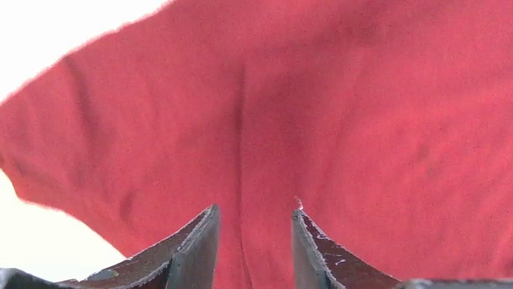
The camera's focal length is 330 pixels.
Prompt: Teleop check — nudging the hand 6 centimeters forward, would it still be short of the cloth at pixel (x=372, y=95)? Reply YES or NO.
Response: YES.

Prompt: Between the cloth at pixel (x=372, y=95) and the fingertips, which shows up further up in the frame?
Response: The cloth at pixel (x=372, y=95).

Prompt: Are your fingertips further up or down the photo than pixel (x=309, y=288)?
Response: Up.

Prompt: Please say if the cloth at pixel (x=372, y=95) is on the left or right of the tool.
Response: Right.

